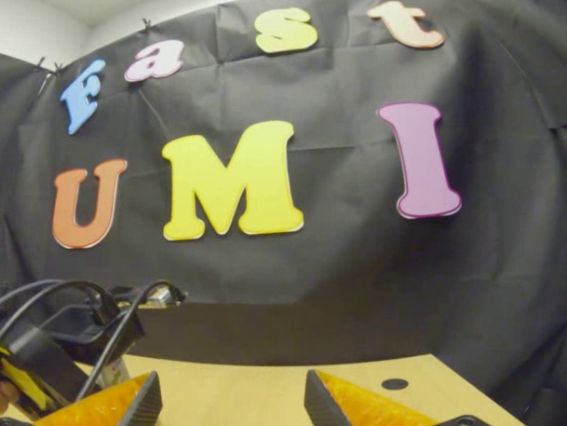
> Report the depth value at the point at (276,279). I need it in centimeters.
64.2 centimeters.
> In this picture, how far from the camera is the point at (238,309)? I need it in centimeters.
63.7 centimeters.
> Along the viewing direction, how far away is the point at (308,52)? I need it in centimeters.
76.5 centimeters.
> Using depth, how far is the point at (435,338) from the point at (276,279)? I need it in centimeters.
41.1 centimeters.
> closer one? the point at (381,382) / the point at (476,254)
The point at (381,382).
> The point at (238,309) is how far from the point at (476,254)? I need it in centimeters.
56.1 centimeters.
